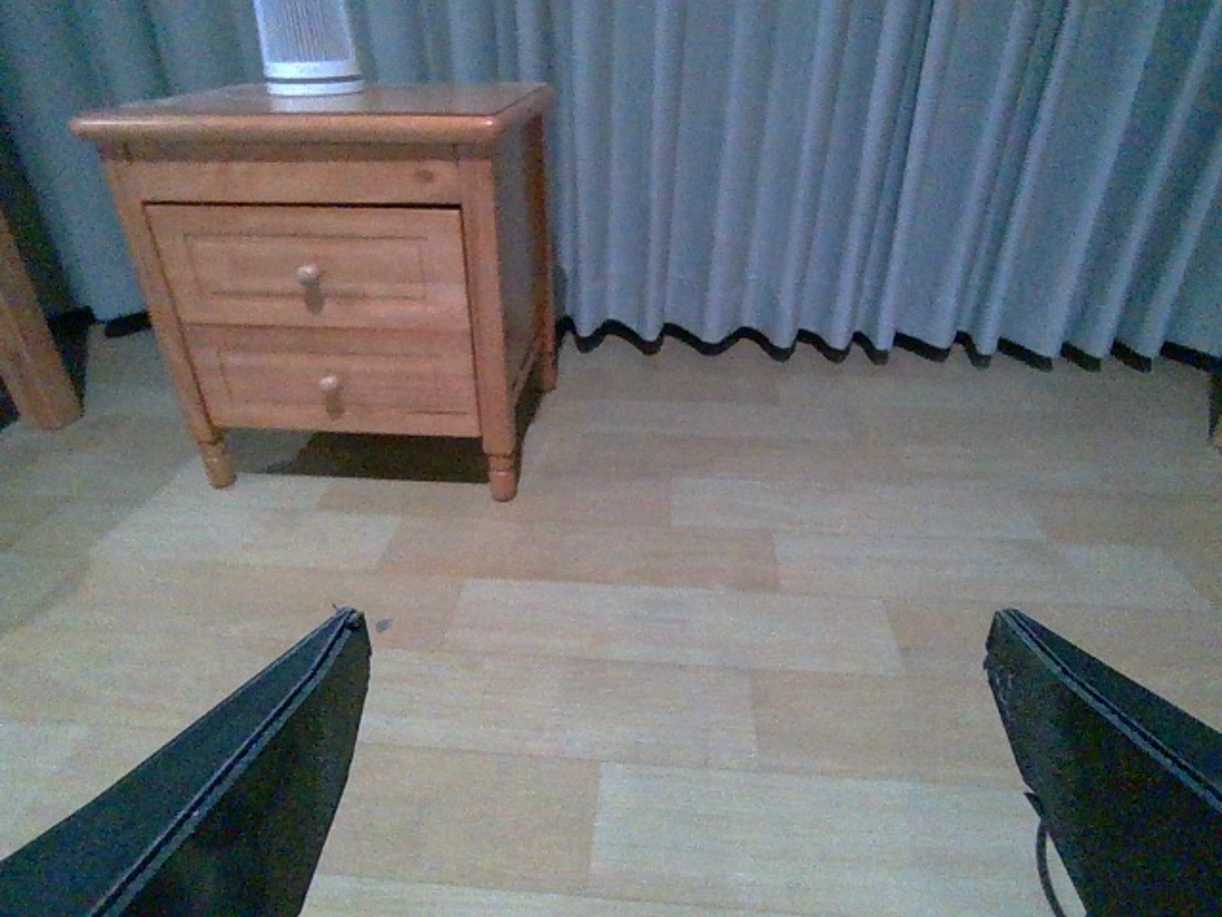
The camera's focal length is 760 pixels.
Query: Give your best guess for how wide the drawer at [243, 266] is. (in cm)
Result: 14.0cm
Query: How far away does the drawer at [243, 266] sit from the point where this was shot? (in cm)
Result: 88.6cm
Query: How long is the drawer at [243, 266], measured along its longest visible side? (in cm)
Result: 36.3cm
